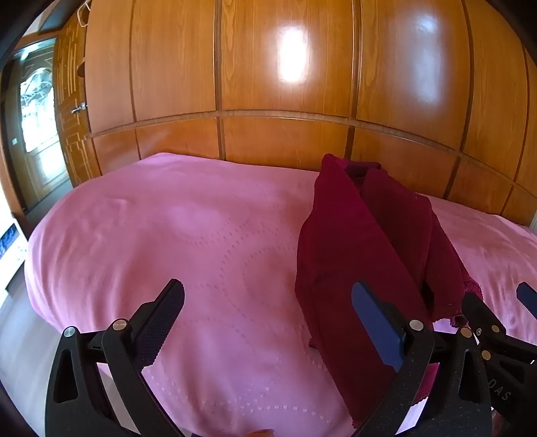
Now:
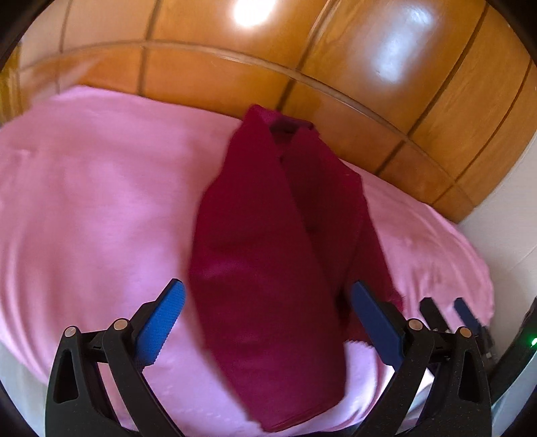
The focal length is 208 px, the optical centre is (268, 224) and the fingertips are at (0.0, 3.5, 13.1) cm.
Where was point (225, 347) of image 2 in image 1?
[326, 343]
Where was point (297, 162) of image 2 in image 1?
[374, 195]
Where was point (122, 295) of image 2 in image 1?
[238, 307]
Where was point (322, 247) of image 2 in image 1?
[406, 251]
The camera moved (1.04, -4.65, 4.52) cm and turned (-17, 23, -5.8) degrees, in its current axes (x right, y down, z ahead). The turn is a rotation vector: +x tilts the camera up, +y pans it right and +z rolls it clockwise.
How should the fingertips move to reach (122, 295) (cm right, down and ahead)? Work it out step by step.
Same point in image 1: (238, 307)
Lens distortion: too large to triangulate
Depth by eye ≈ 14.8 cm
Right of the camera ≈ -13.4 cm
Down from the camera ≈ 6.5 cm
From the fingertips = (right, down, depth) − fingertips = (-13.4, 6.5, 14.8) − (0.0, 3.5, 13.1) = (-13.4, 3.0, 1.7) cm
Between the fingers? no
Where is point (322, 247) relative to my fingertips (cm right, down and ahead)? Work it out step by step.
Same point in image 1: (406, 251)
Lens distortion: too large to triangulate
Depth by eye ≈ 20.3 cm
Right of the camera ≈ 5.5 cm
Down from the camera ≈ 2.3 cm
From the fingertips = (right, down, depth) − fingertips = (5.5, 2.3, 20.3) − (0.0, 3.5, 13.1) = (5.5, -1.2, 7.2) cm
Between the fingers? no
